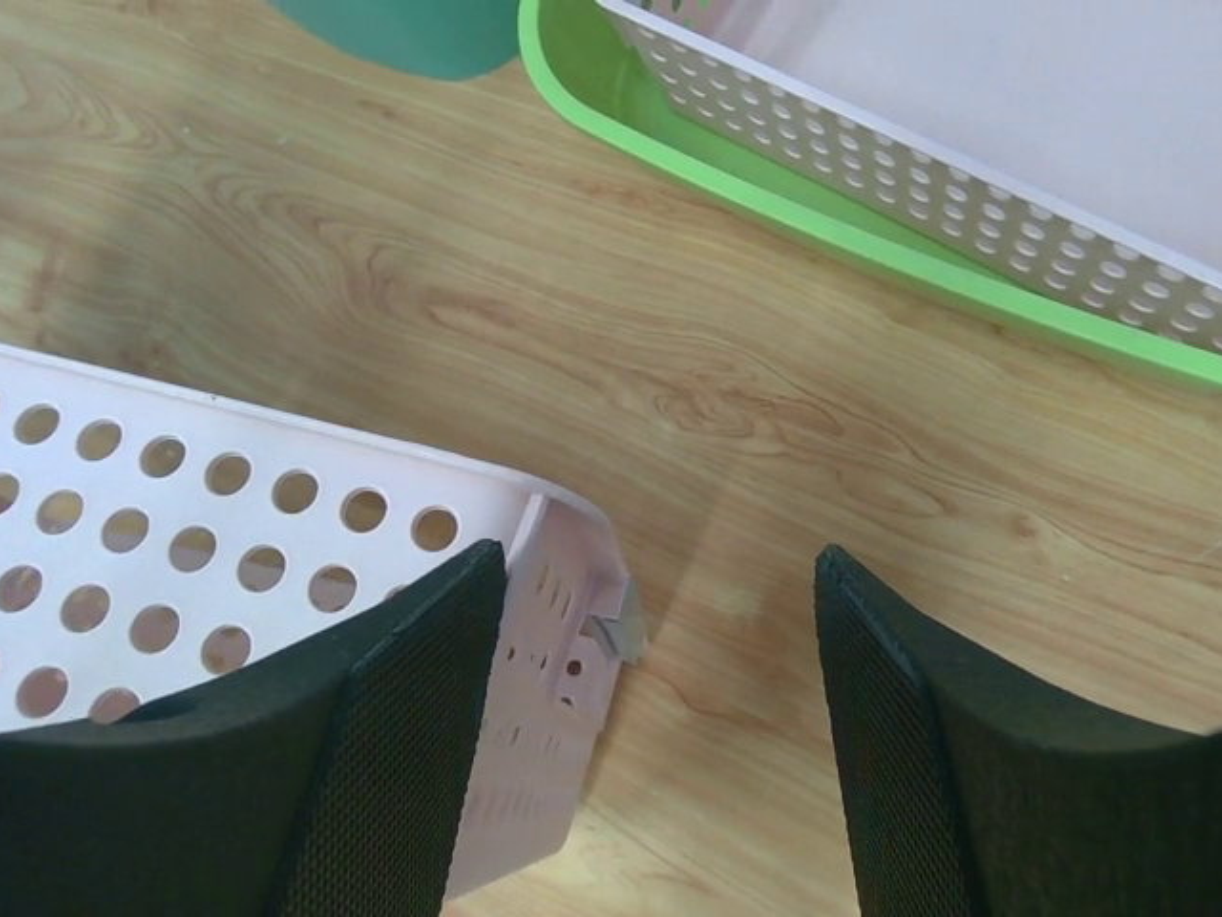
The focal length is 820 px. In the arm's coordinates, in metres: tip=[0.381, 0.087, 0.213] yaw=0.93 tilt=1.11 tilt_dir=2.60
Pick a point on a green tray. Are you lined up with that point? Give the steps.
Green tray: at (589, 75)
Spot straight below the gripper: (769, 608)
Offset right in the picture ≈ -0.070 m
Offset up in the picture ≈ 0.224 m
Picture right, in the arm's axes = (cos(yaw), sin(yaw)) = (cos(0.93), sin(0.93)) = (0.598, 0.802)
Picture up, in the arm's axes = (-sin(yaw), cos(yaw)) = (-0.802, 0.598)
Move = offset right × picture right + offset up × picture up = -0.070 × (0.598, 0.802) + 0.224 × (-0.802, 0.598) = (-0.222, 0.078) m
Goal = tip + move = (0.381, 0.087) + (-0.222, 0.078) = (0.159, 0.165) m
Length of the move = √((-0.222)² + 0.078²) = 0.235 m
Lined up (within 0.02 m)? 0.235 ≥ 0.02, so no
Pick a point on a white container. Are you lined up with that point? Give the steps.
White container: at (1161, 153)
Spot straight below the gripper: (769, 608)
Offset right in the picture ≈ 0.165 m
Offset up in the picture ≈ 0.182 m
Picture right, in the arm's axes = (cos(yaw), sin(yaw)) = (cos(0.93), sin(0.93)) = (0.598, 0.802)
Picture up, in the arm's axes = (-sin(yaw), cos(yaw)) = (-0.802, 0.598)
Move = offset right × picture right + offset up × picture up = 0.165 × (0.598, 0.802) + 0.182 × (-0.802, 0.598) = (-0.047, 0.241) m
Goal = tip + move = (0.381, 0.087) + (-0.047, 0.241) = (0.334, 0.328) m
Length of the move = √((-0.047)² + 0.241²) = 0.246 m
Lined up (within 0.02 m)? 0.246 ≥ 0.02, so no
